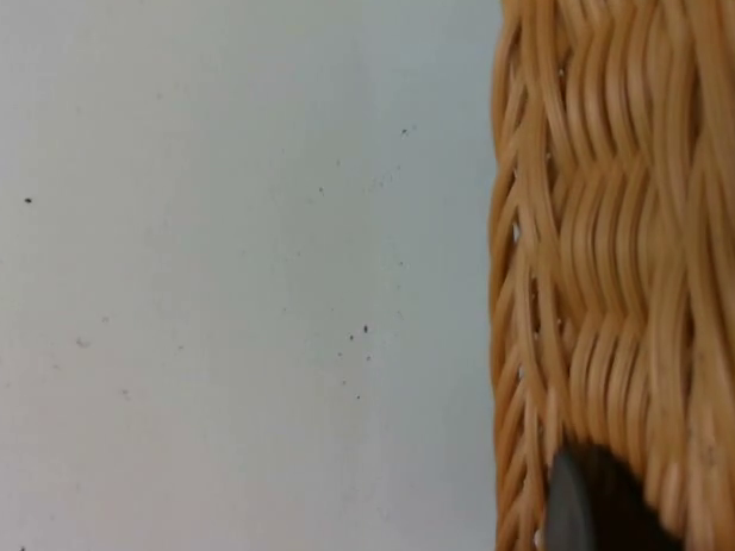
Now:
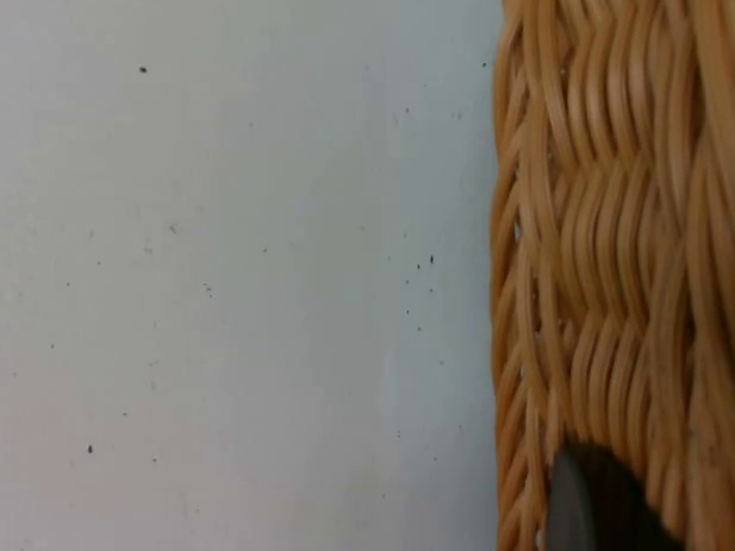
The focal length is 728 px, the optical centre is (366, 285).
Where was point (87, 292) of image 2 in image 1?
[13, 402]
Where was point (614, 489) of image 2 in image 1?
on the gripper
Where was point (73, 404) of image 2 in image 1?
[8, 506]
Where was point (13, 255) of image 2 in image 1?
out of view
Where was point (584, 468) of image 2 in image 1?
on the gripper
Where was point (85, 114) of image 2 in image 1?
out of view
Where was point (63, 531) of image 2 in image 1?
out of view
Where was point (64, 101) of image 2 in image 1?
out of view
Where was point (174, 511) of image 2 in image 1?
out of view
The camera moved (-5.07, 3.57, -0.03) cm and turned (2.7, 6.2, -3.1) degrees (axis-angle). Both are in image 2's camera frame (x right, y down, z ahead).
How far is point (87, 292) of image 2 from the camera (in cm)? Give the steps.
Same point in image 1: (13, 402)
Lens distortion: small
Without the rotation = (13, 402) rotated by (-2.7, -6.2, 3.1) degrees = (-101, 423)
Parallax in x = -101 - 87 = -188 px
Pixels from centre = -101 - 366 = -467 px
Depth = (focal length * move right - pixels from centre * move ahead) / parallax = (728 * (-5.07) - (-467) * (-0.03)) / (-188) = (-3690.96 - 14.01) / (-188) = -3704.97 / (-188) = 19.7 cm
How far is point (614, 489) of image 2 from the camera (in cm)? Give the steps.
Same point in image 1: it moves with the camera, so can't triangulate
Estimated depth ≈ 9.7 cm
